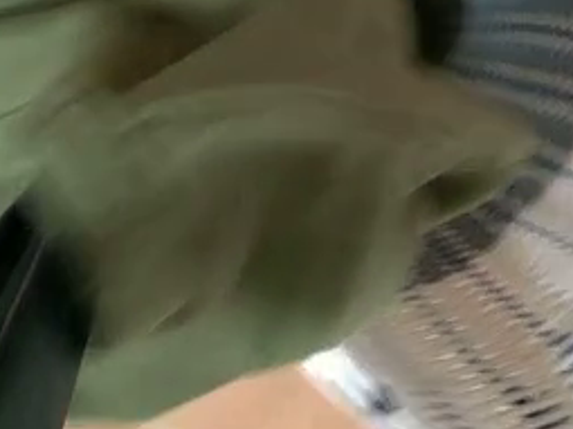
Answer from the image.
For the spot at pixel 506,43 and the spot at pixel 225,421, whose distance to the camera is larger? Tell me briefly. The spot at pixel 225,421, by depth.
The spot at pixel 506,41 — depth? Round it. Tell me briefly. About 18 inches.
what depth is the spot at pixel 446,39 at
Round it. Tell me briefly. Depth: 20 inches.
